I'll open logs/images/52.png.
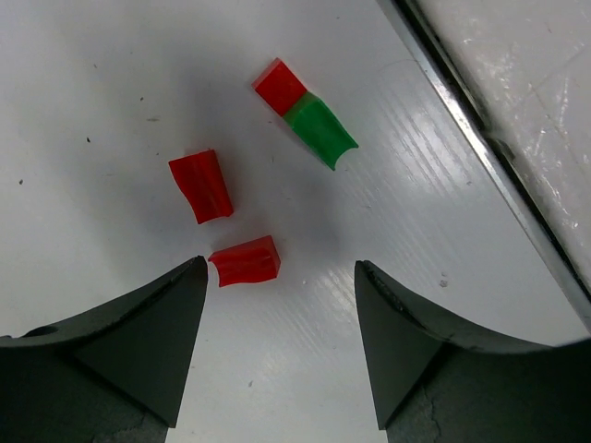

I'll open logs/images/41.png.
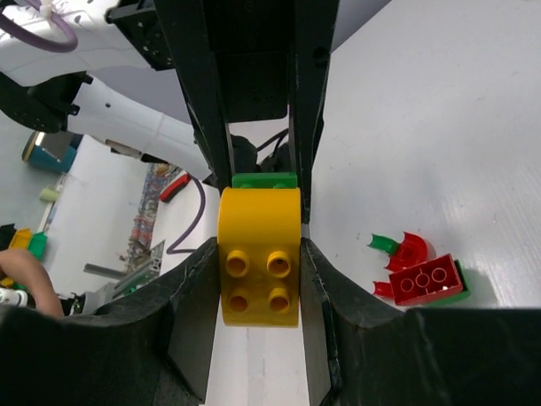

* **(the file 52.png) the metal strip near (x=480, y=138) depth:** 16.1 cm
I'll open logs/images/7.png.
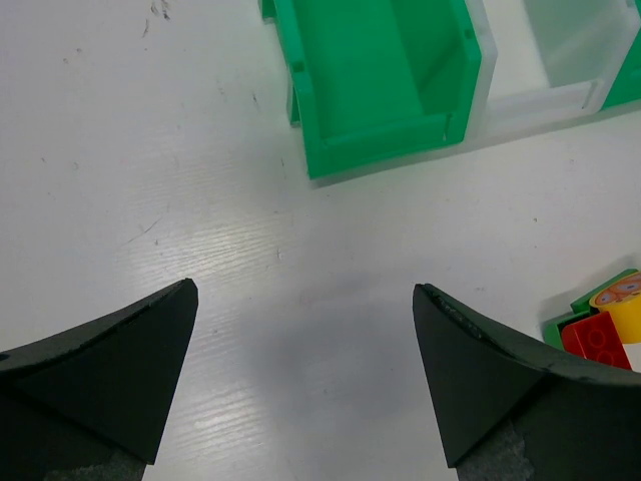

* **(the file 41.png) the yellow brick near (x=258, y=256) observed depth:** 13.2 cm
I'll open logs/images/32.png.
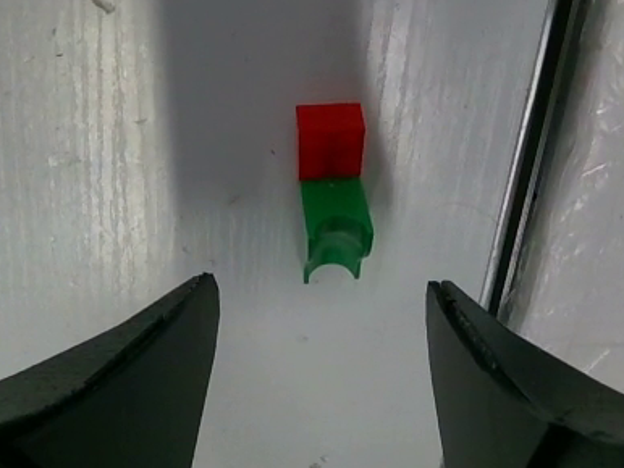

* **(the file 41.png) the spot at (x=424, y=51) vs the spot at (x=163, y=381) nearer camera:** The spot at (x=163, y=381)
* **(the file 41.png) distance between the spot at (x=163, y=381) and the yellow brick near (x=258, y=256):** 6.6 cm
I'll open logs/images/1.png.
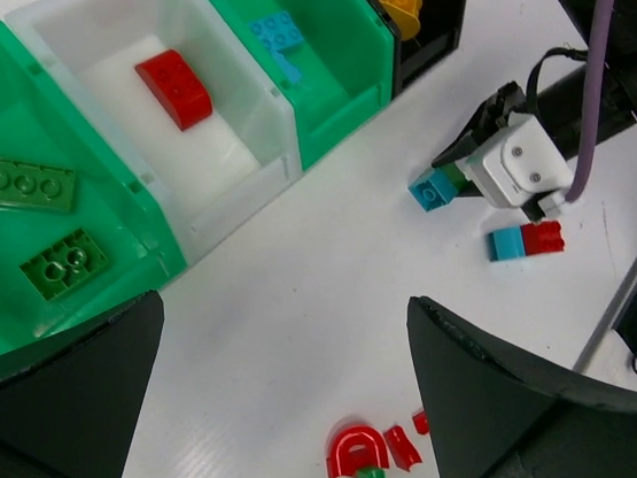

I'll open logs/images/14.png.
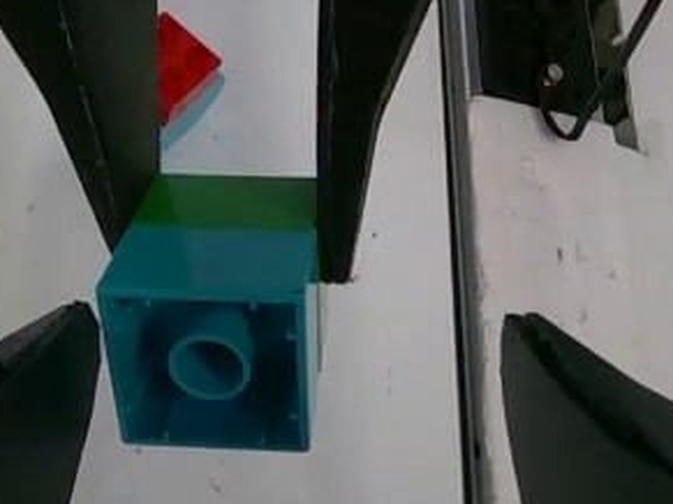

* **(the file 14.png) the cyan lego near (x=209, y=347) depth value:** 14.6 cm
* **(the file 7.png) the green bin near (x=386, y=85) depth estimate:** 31.9 cm
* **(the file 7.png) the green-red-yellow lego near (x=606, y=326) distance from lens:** 28.0 cm
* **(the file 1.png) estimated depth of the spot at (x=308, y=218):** 40.0 cm
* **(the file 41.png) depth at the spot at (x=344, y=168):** 51.8 cm
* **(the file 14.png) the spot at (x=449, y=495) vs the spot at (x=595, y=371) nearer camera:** The spot at (x=595, y=371)
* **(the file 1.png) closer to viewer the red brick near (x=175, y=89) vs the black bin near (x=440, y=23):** The red brick
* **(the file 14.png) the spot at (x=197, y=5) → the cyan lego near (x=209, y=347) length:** 32.7 cm
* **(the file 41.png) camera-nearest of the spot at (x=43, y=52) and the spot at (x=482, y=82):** The spot at (x=43, y=52)
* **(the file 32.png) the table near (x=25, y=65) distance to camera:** 15.2 cm
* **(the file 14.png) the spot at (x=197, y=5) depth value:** 44.0 cm
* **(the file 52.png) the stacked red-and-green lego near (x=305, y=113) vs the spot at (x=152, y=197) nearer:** The stacked red-and-green lego near (x=305, y=113)
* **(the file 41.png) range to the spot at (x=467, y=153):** 37.6 cm
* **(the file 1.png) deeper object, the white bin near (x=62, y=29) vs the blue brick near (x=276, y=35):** The blue brick
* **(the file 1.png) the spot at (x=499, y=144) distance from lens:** 28.3 cm
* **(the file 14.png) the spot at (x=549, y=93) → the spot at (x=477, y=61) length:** 4.4 cm
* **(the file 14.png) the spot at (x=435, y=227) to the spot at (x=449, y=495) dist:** 12.7 cm
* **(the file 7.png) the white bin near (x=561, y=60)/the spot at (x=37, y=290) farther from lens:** The white bin near (x=561, y=60)
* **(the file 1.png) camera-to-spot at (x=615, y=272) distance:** 55.8 cm
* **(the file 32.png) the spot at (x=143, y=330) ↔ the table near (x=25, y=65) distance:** 8.2 cm
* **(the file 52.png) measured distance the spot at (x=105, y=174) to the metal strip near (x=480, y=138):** 17.7 cm
